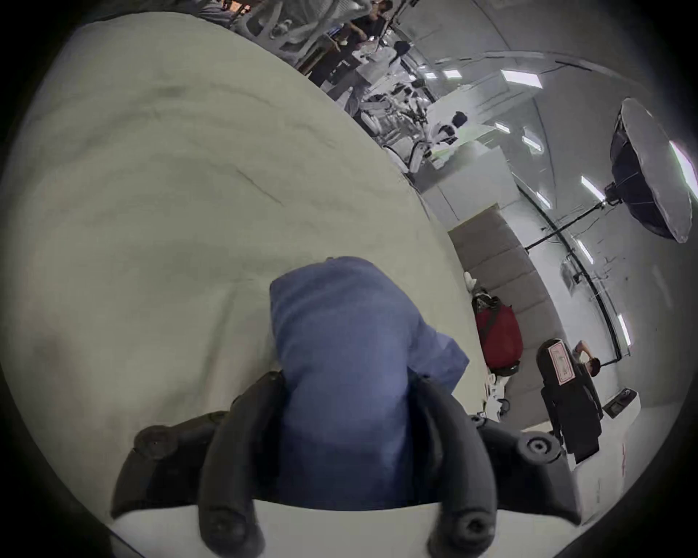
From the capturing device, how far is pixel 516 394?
53.9 centimetres

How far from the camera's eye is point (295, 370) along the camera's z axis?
0.09 metres

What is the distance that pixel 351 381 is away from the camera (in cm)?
8.1

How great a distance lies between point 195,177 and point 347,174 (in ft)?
0.80

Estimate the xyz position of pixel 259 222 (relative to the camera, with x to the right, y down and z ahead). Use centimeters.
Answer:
(-6.3, -4.0, 13.2)

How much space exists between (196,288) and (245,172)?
0.11 m

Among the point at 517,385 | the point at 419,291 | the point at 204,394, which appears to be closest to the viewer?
the point at 204,394

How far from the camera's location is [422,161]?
8.766 ft

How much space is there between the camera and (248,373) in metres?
0.09

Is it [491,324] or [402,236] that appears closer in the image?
[402,236]

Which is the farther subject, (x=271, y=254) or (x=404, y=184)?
(x=404, y=184)

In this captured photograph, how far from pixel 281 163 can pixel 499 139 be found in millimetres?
7798

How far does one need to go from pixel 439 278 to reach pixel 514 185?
3.38 m

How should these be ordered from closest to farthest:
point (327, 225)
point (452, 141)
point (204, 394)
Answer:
1. point (204, 394)
2. point (327, 225)
3. point (452, 141)

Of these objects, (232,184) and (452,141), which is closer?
(232,184)

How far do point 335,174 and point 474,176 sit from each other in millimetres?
3222

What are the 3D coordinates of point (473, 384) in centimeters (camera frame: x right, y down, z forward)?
(29.0, 24.5, 38.7)

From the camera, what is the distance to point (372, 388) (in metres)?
0.08

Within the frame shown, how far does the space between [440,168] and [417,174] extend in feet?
1.60

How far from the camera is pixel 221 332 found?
87 millimetres

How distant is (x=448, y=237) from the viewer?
3.474 feet

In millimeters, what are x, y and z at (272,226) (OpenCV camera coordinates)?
(-56, -39, 141)

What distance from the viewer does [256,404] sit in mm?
70
